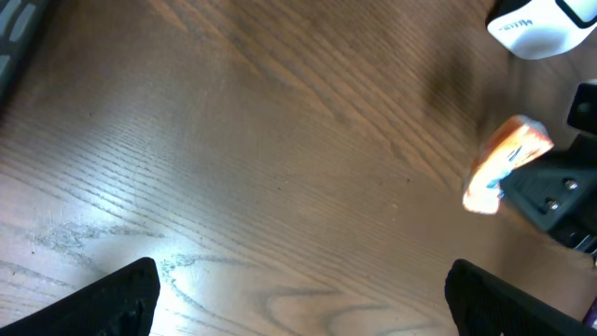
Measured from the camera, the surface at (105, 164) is 10.5in away.
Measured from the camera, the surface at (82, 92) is 9.8in away.
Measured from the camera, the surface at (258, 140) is 11.9in away.
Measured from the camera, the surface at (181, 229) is 11.8in away.
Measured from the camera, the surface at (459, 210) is 16.1in away.
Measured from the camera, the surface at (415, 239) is 15.7in away.
